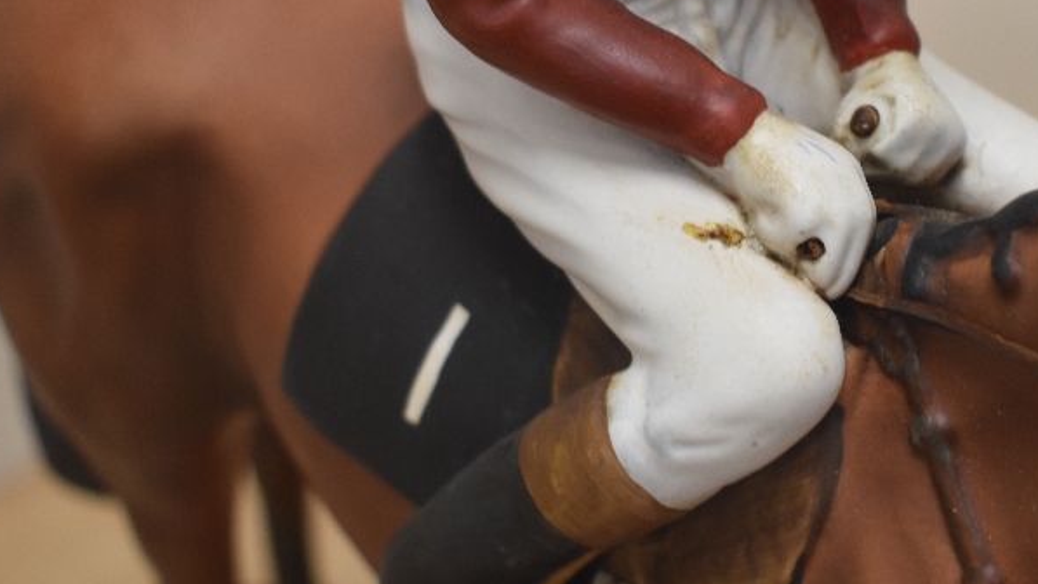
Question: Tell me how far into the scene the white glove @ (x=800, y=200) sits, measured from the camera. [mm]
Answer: 147

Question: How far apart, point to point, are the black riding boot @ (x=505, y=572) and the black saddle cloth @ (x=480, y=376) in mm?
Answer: 18

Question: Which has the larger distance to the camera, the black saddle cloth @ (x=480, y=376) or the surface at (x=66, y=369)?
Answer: surface at (x=66, y=369)

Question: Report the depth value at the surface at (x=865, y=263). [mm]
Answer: 151

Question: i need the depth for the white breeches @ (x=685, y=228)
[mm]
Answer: 152

